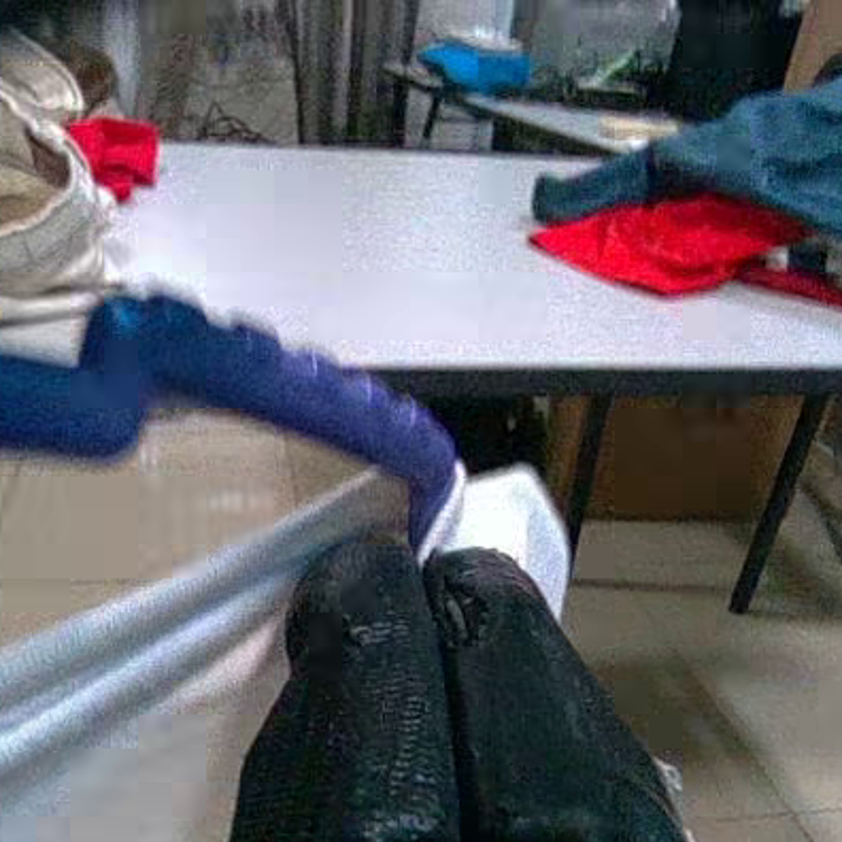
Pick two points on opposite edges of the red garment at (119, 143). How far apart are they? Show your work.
Physical span ~ 6.0 cm
Endpoints: (105, 118), (144, 186)
Span in the image = sqrt((144 - 105)**2 + (186 - 118)**2) = 78 px
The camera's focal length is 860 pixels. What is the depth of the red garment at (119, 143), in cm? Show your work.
Distance from the camera = focal length * physical span / span in the image = 860 * 6.0 / 78 = 66.2 cm
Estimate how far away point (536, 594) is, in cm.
8.2
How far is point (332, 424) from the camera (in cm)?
9.1
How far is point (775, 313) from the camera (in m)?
0.582
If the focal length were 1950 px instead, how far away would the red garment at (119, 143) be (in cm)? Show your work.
Distance from the camera = focal length * physical span / span in the image = 1950 * 6.0 / 78 = 150.0 cm
